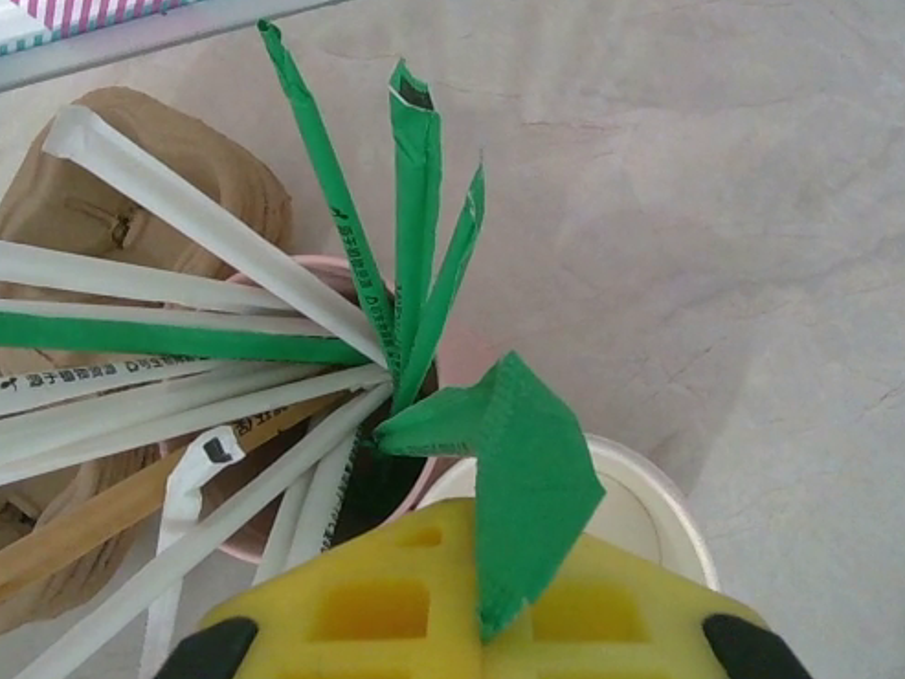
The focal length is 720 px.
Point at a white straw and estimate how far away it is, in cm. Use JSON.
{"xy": [81, 138], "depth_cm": 16.0}
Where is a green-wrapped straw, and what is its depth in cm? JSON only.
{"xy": [368, 279], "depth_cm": 21.1}
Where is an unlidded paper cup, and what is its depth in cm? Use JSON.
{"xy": [645, 518], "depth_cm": 18.9}
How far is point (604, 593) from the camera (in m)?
0.070
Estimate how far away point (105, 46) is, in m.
0.432
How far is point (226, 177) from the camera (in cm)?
27.6
